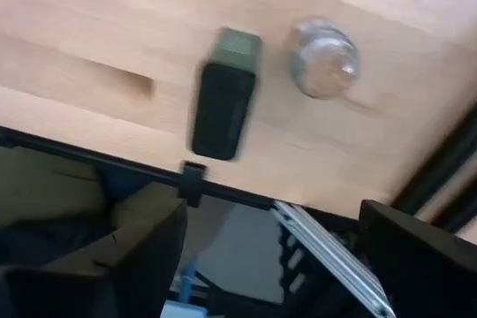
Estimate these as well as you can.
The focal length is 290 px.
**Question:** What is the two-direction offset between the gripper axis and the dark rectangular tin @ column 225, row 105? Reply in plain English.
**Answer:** 0.9 inches left and 1.1 inches up to line up with the dark rectangular tin.

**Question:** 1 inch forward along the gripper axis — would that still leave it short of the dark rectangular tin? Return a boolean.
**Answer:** True

